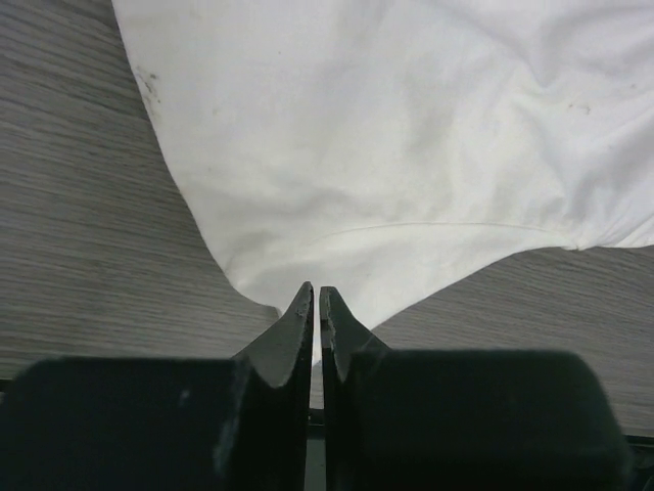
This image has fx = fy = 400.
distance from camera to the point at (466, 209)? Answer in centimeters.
22.6cm
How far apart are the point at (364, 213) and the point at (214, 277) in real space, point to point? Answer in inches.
3.2in
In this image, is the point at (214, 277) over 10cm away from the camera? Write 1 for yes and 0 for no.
1
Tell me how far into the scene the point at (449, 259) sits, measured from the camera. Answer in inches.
9.0in
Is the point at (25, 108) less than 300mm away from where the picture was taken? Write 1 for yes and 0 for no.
1
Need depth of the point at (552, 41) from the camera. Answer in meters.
0.214m
